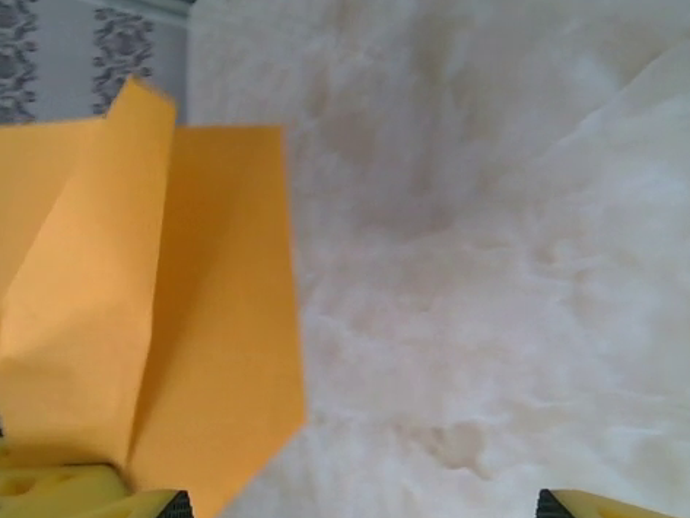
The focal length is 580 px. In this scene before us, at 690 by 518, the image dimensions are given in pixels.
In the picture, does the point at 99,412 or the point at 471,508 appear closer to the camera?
the point at 99,412

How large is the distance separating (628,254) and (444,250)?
10.8 centimetres

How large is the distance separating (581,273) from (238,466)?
15.5cm

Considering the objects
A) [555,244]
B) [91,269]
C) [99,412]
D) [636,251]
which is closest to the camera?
[91,269]

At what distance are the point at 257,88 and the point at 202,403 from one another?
413 millimetres

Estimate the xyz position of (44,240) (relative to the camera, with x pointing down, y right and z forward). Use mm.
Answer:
(-5, -82, 159)

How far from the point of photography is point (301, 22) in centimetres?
47.1

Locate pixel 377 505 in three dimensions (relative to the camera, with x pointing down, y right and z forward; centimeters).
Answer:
(15.6, 2.0, 35.1)

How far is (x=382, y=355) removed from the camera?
0.353 m

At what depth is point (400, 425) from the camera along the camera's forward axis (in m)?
0.335

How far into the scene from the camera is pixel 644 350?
0.209m

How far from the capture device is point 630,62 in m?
0.222

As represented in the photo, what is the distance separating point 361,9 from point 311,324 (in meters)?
0.222

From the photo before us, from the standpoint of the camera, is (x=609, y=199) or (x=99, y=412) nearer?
(x=99, y=412)

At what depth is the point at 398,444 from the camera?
33.5 centimetres

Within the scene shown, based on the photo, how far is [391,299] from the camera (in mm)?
349

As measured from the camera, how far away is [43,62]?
2.333 feet

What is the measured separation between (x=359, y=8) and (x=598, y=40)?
0.660 feet

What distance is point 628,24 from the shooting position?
224 millimetres

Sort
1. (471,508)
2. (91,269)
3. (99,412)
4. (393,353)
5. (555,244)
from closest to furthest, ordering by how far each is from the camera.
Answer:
(91,269), (99,412), (555,244), (471,508), (393,353)

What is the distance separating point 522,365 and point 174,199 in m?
0.170

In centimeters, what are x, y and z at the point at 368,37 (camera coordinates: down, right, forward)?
(-14.4, 1.6, 38.5)

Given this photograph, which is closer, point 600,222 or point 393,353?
point 600,222
